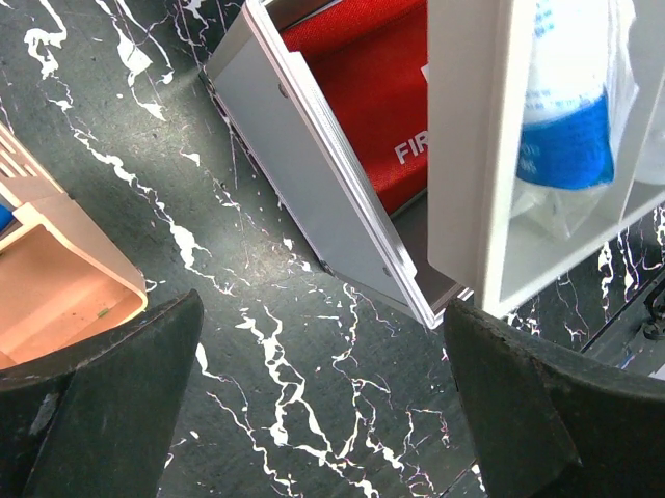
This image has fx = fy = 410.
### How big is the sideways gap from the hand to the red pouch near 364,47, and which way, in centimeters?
Right 3 centimeters.

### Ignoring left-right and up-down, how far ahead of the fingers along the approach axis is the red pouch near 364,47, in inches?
~8 inches.

